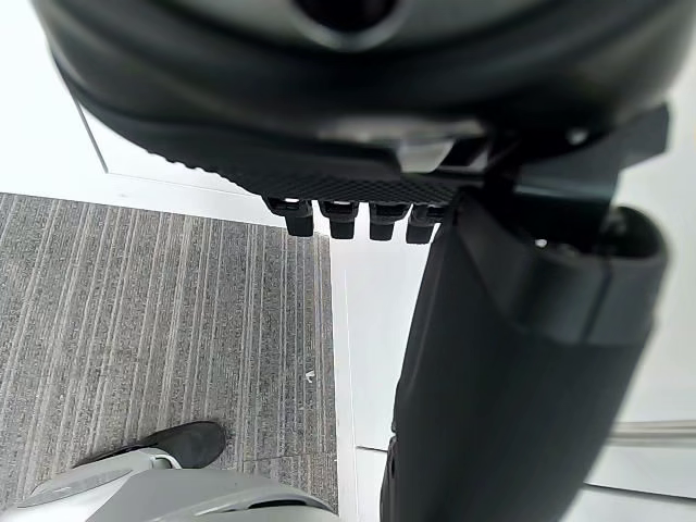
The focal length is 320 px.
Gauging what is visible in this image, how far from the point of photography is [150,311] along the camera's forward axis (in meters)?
0.542

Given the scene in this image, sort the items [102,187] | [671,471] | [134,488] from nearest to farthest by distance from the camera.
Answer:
[134,488]
[671,471]
[102,187]

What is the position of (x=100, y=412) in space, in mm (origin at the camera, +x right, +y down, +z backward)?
(-383, 198, -475)

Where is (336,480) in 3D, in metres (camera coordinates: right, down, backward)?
(-0.043, 0.349, -0.560)

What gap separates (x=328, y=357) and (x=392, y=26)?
24.28 inches

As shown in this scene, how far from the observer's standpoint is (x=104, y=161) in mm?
482

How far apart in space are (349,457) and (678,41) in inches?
22.68

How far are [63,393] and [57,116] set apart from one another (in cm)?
37.9

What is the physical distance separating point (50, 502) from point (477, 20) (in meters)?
0.391

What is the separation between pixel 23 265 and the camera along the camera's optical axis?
0.499 meters

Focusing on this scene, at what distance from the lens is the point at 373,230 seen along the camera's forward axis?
0.125 meters

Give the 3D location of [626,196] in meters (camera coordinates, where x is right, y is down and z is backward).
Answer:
(0.134, -0.041, -0.164)

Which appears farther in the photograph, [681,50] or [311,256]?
[311,256]

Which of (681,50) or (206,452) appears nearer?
(681,50)

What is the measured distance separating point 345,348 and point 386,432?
0.190 metres

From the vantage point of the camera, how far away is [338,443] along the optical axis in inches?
22.61

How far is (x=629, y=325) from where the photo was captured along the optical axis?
4.4cm

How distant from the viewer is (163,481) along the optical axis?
0.339ft

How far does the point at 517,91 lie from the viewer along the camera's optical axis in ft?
0.154

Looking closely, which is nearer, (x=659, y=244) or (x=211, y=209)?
(x=659, y=244)

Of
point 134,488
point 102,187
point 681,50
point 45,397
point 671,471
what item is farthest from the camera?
point 102,187

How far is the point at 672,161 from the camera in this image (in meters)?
0.146

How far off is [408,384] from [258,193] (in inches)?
2.23
